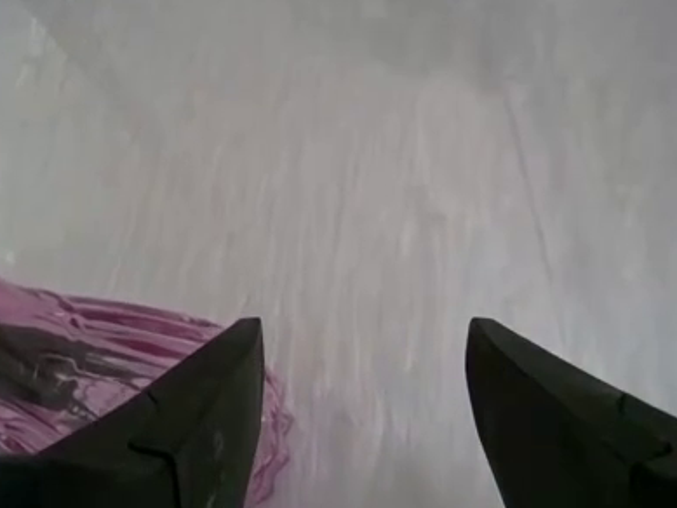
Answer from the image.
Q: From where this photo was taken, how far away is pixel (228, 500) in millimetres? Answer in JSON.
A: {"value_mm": 77}
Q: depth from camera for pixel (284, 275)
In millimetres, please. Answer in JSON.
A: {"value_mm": 226}
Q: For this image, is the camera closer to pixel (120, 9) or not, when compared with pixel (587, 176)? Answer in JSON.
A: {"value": false}
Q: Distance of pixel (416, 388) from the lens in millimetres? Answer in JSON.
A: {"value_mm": 199}
